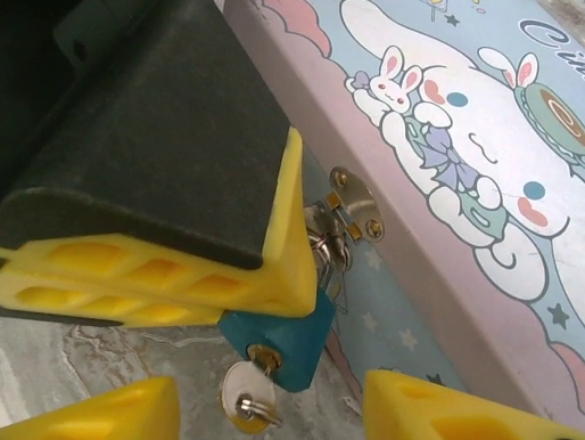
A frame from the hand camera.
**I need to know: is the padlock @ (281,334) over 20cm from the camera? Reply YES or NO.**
NO

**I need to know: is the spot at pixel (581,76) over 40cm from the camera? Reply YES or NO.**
NO

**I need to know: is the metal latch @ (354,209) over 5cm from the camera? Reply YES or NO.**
YES

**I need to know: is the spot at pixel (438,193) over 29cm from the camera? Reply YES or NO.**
NO

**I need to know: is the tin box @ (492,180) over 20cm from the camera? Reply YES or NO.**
NO

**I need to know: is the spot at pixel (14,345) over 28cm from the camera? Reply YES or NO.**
NO

